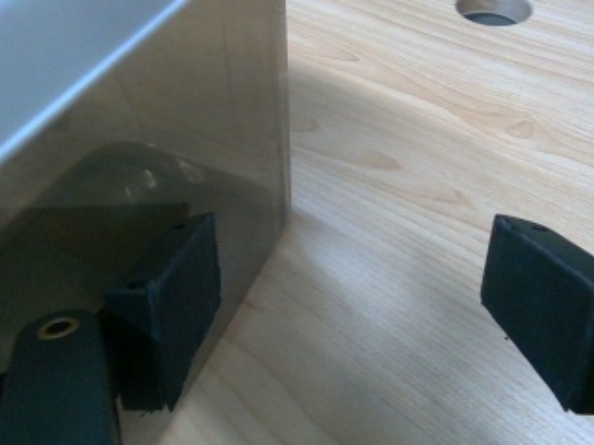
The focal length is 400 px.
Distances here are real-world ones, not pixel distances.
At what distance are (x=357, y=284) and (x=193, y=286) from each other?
0.09m

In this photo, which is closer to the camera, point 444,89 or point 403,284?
point 403,284

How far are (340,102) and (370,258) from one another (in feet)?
0.33

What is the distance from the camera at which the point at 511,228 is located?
9.1cm

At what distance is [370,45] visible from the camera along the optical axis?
0.26 metres

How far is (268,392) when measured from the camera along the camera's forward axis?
0.14 metres

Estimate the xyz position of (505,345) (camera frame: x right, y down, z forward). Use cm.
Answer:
(7.5, 4.4, 14.1)

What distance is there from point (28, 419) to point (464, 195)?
6.85 inches

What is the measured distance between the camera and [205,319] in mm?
88

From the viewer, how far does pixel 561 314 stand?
0.07 metres

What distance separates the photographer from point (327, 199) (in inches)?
7.37

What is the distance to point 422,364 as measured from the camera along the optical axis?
140mm

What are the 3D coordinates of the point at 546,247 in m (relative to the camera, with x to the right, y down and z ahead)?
(0.051, 0.005, 0.080)

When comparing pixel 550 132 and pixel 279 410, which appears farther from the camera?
pixel 550 132

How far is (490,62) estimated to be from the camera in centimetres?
23.6

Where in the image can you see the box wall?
(149, 147)

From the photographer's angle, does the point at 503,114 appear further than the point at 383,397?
Yes

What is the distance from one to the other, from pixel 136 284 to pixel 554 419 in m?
0.14
